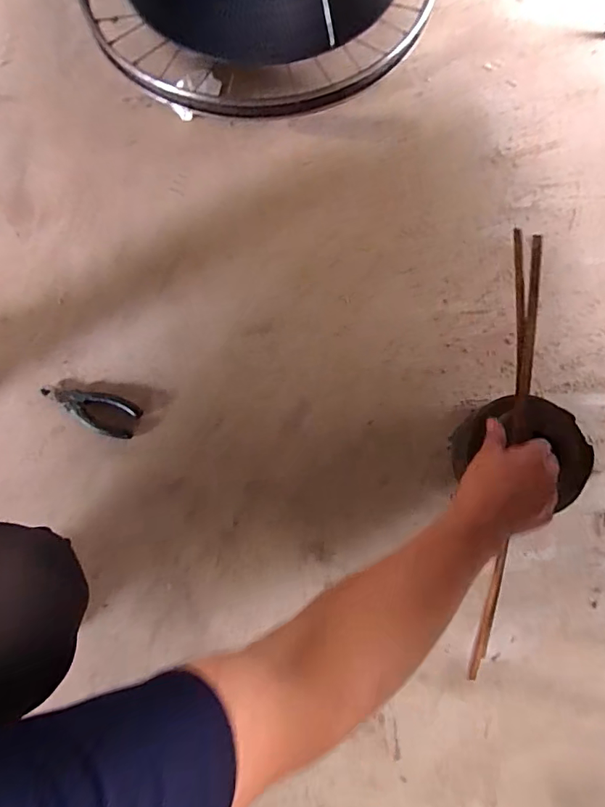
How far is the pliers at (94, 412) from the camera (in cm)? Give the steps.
Opposite edges: (42, 387), (136, 429)
Physical size across the view ≈ 15.3 cm
Apparent size = sqrt((136 - 42)^2 + (429 - 387)^2) = 103 px
Focal length ≈ 440 px
Depth = focal length * physical size / apparent size = 440 * 15.3 / 103 = 65.4 cm
